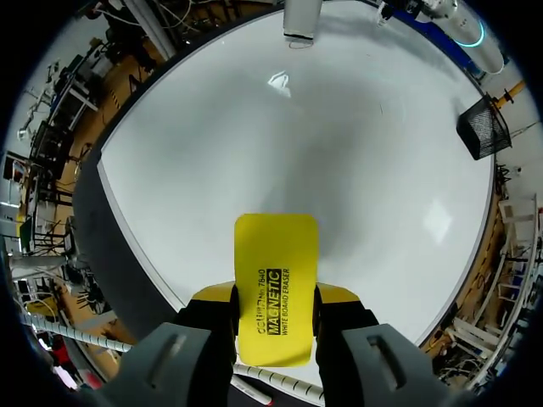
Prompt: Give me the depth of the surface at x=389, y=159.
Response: Maybe 16.3 cm.

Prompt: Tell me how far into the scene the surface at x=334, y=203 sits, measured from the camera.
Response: Approximately 16.1 cm.

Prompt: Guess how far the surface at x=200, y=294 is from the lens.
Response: The surface at x=200, y=294 sits about 8.0 cm away.

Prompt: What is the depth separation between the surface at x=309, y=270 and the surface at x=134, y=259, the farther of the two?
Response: Roughly 7.6 cm.

